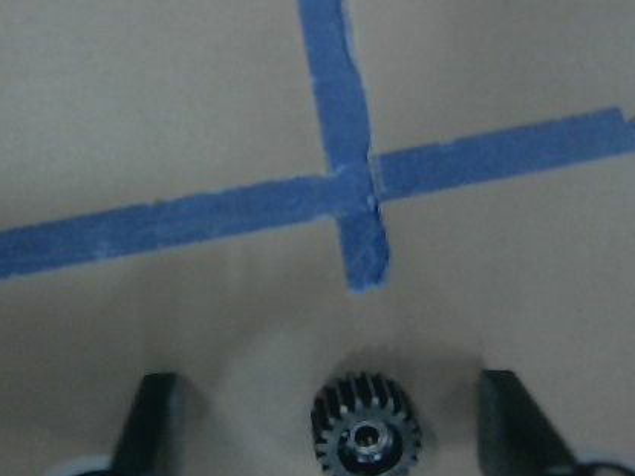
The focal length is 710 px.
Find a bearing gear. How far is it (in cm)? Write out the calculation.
Location: (364, 423)
Edge pixels: (315, 449), (413, 413)
Size in pixels = sqrt((413 - 315)^2 + (449 - 413)^2) = 104 px
True size ≈ 2.1 cm
Depth = focal length * true size / size in pixels = 710 * 2.1 / 104 = 14.3 cm
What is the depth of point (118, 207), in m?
0.14
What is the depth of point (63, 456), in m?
0.15
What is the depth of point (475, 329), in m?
0.15
